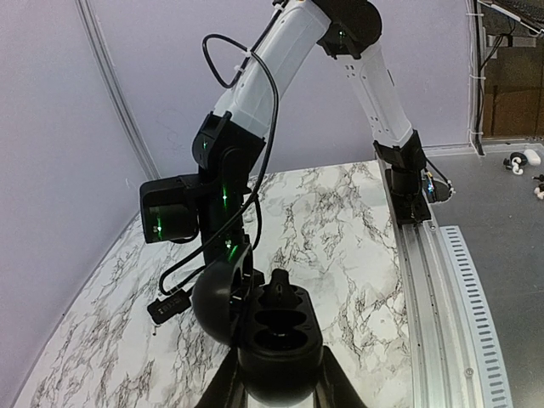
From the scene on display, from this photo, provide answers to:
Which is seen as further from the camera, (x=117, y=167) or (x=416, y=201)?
(x=117, y=167)

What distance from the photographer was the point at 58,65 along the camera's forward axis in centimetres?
55.6

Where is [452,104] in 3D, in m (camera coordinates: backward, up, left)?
(-0.622, 0.274, -0.459)

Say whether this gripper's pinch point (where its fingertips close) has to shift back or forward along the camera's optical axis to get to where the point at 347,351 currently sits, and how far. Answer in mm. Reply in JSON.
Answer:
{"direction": "forward", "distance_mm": 247}

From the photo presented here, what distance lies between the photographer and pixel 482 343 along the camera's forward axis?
28.2cm

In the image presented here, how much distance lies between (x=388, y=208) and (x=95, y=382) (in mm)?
641

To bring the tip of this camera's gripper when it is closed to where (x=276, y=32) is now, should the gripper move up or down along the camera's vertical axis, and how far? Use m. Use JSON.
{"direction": "up", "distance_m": 0.252}

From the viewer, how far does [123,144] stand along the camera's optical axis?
82.2 cm

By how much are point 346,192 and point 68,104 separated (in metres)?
0.767

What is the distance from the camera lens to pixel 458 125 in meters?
0.649

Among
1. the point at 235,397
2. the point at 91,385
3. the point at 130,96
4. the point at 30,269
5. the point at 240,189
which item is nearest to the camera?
the point at 235,397

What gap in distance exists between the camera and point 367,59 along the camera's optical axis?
1.140ft

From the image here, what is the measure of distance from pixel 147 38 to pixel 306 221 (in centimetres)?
67.5

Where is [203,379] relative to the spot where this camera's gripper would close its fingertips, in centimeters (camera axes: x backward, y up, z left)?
(-25.8, -18.9, 10.6)

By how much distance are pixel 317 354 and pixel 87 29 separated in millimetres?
1010

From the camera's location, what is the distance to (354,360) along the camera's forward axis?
1.070 ft

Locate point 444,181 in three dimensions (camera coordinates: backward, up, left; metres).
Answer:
(-0.570, 0.064, -0.378)

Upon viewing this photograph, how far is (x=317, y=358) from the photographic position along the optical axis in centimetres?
7.2

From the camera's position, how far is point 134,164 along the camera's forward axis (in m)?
0.868

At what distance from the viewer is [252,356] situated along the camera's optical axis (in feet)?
0.232

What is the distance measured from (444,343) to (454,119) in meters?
0.594

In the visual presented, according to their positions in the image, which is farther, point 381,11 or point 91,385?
point 381,11

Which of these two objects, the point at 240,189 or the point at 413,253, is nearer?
the point at 240,189

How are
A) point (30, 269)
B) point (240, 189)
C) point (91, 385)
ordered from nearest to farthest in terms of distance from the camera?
1. point (240, 189)
2. point (91, 385)
3. point (30, 269)

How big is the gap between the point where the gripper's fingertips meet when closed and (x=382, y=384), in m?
0.284

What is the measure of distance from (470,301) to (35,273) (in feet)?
2.797

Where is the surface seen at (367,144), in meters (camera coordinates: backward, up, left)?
(-0.749, 0.178, -0.248)
